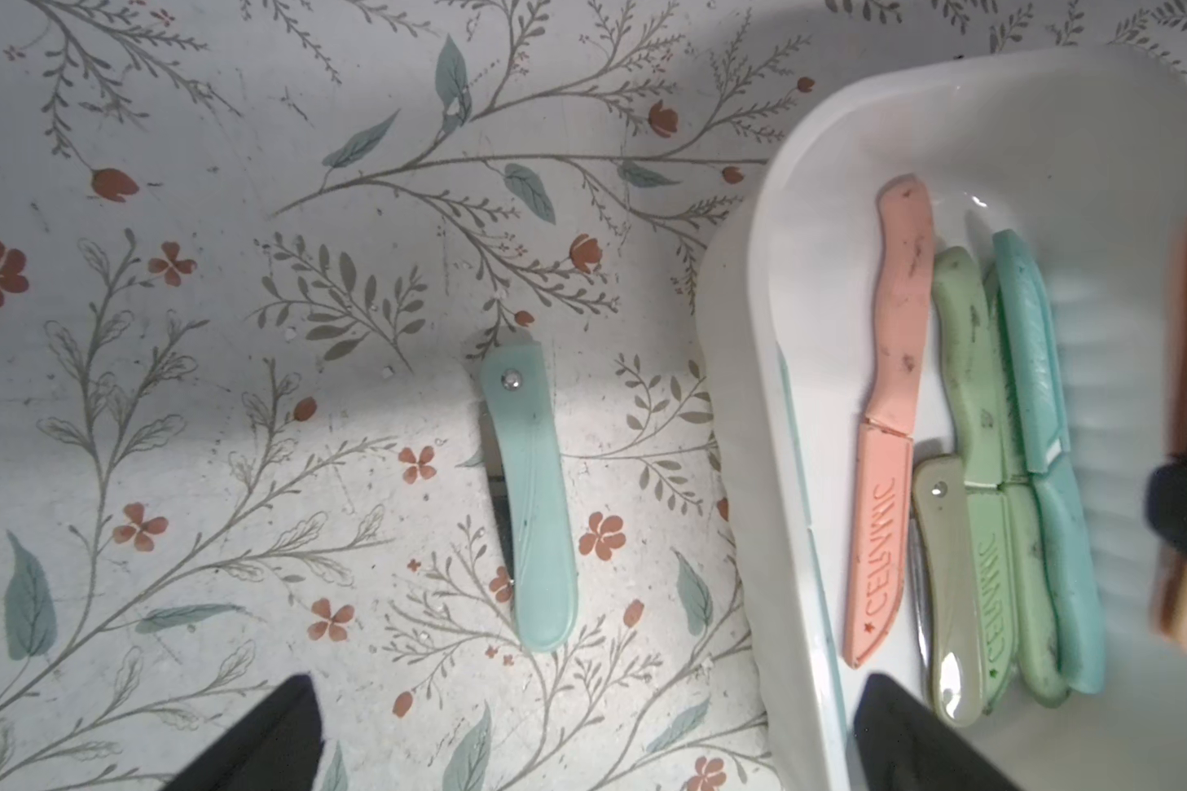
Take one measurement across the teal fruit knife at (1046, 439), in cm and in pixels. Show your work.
True span ≈ 17.2 cm
Opposite edges: (1011, 230), (1090, 693)
Span in the image = √((1090 - 1011)² + (693 - 230)²) = 470 px
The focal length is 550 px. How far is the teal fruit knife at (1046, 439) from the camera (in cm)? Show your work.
Depth = focal length · true span / span in the image = 550 · 17.2 / 470 = 20.1 cm
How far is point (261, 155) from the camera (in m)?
0.170
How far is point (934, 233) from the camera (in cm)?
20.5
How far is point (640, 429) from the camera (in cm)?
19.6
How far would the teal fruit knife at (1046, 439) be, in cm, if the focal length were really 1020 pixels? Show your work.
Depth = focal length · true span / span in the image = 1020 · 17.2 / 470 = 37.3 cm
